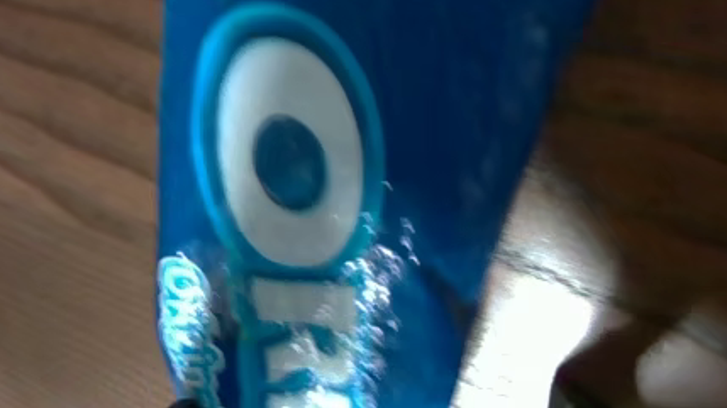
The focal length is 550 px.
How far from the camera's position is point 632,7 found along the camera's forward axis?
7.0 centimetres

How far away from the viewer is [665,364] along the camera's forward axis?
0.270ft

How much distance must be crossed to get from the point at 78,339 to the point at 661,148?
0.500ft

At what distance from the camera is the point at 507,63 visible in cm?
6.8

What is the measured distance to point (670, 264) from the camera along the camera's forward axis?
0.08 meters

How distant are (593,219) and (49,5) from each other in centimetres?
11.3

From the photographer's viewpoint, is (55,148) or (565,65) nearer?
(565,65)

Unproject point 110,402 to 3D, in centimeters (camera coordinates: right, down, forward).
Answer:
(-7.4, 5.8, 15.8)

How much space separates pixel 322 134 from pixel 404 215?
0.050 feet

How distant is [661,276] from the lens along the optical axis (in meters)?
0.08

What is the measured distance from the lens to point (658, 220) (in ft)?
0.25

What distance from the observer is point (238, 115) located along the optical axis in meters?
0.07

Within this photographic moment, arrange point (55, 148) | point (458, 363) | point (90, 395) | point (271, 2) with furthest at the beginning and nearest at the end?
point (90, 395), point (55, 148), point (458, 363), point (271, 2)

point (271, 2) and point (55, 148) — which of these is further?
point (55, 148)

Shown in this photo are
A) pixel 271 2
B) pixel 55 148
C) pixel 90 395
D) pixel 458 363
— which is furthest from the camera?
pixel 90 395

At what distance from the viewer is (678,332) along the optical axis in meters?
0.08

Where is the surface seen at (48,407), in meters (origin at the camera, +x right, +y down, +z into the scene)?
(-0.104, 0.067, 0.177)

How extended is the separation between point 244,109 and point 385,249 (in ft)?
0.09

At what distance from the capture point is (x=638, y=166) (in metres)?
0.08

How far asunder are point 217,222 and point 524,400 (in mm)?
61

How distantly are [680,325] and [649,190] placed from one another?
0.84 inches

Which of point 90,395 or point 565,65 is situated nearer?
point 565,65

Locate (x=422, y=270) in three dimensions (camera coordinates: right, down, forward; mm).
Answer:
(8, 9, 76)
